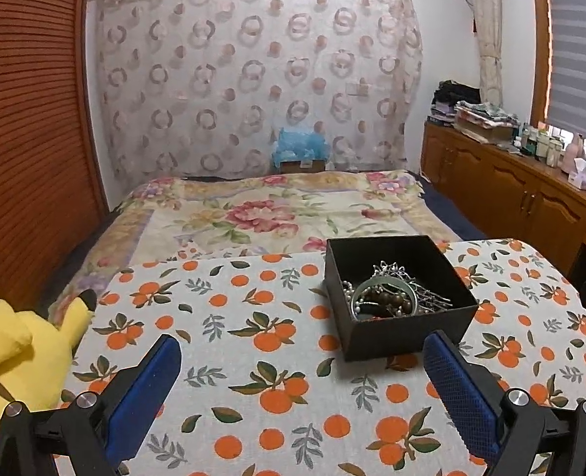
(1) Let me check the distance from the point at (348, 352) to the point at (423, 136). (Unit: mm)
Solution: 2314
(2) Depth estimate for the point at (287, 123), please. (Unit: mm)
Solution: 2019
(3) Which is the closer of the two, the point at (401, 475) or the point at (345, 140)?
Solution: point at (401, 475)
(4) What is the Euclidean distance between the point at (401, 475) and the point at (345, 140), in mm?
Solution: 2137
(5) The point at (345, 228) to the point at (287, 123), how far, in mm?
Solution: 1253
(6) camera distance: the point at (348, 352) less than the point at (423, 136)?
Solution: Yes
